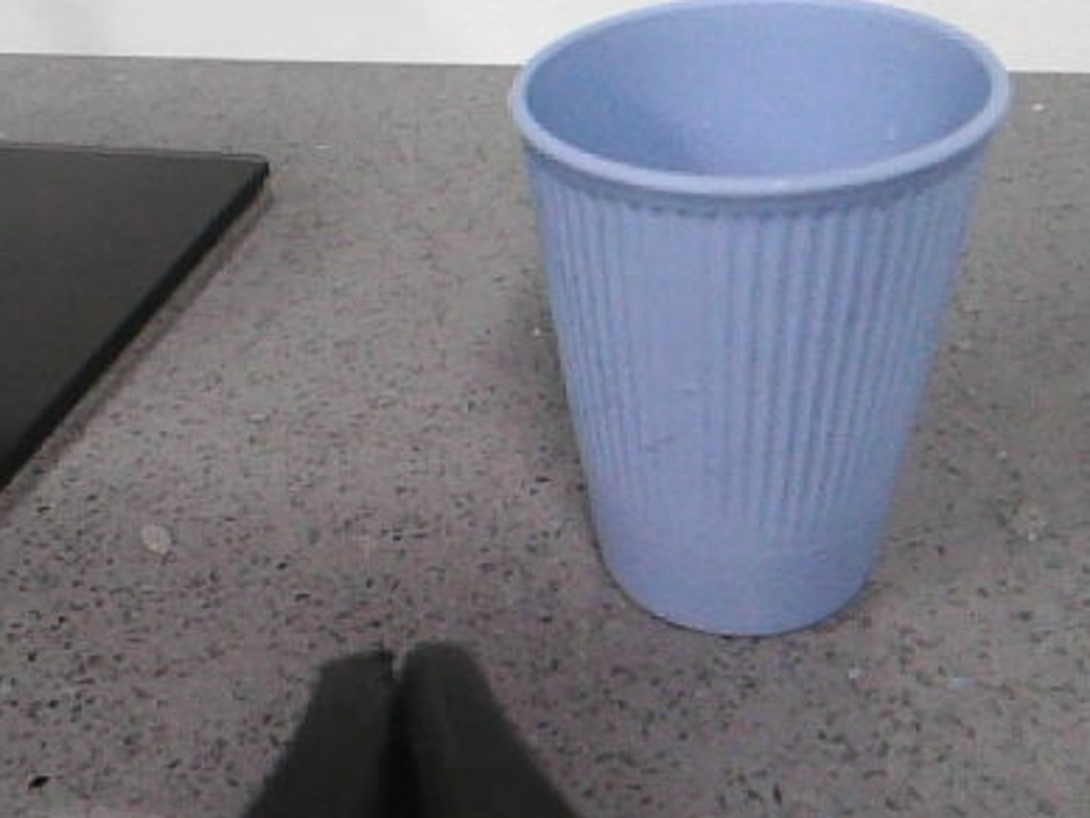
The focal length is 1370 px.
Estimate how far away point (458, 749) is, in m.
0.09
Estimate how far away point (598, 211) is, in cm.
21.7
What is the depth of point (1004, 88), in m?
0.22
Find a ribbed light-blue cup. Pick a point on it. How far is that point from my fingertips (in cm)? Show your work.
Where the fingertips would meet: at (419, 752), depth ≈ 11.7 cm
Ribbed light-blue cup: at (732, 233), depth ≈ 20.6 cm
Forward = object depth - fingertip depth = 20.6 - 11.7 = 8.9 cm
Right of the fingertips ≈ 4.8 cm
Down from the fingertips ≈ -5.4 cm
Straight-line distance = sqrt(forward^2 + right^2 + down^2) = sqrt(8.9^2 + 4.8^2 + (-5.4)^2) = 11.5 cm
